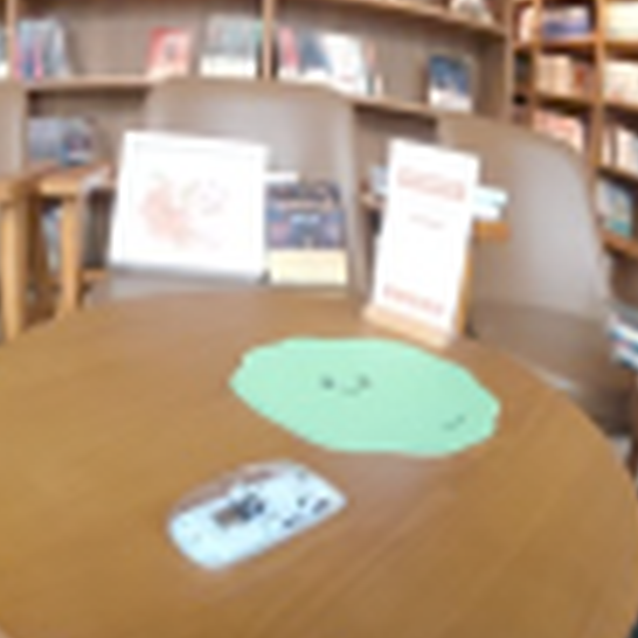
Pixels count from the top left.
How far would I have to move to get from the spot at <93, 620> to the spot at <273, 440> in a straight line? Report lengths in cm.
21.4 cm
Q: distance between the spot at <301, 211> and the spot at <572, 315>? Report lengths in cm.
67.3 cm
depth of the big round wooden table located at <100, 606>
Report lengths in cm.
27.2 cm
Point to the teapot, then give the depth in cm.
There isn't a teapot in this view.
